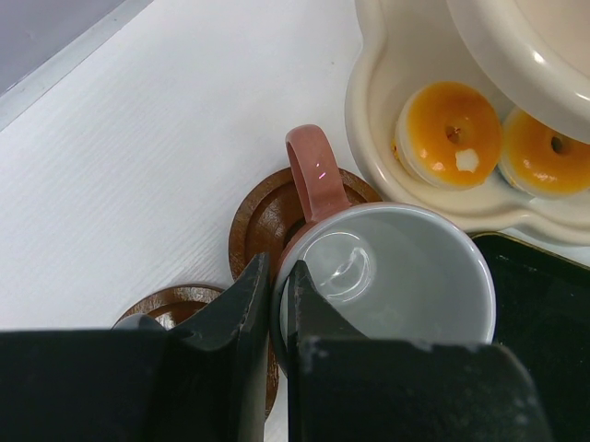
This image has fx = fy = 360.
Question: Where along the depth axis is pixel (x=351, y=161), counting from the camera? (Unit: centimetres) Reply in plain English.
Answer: The estimated depth of pixel (x=351, y=161) from the camera is 24.5 cm.

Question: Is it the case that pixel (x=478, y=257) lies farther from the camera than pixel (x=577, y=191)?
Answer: no

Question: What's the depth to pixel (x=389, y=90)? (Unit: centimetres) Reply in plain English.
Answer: The range from the camera to pixel (x=389, y=90) is 24.2 cm.

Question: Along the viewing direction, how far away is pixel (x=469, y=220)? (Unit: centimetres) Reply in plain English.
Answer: Measured from the camera, pixel (x=469, y=220) is 23.7 cm away.

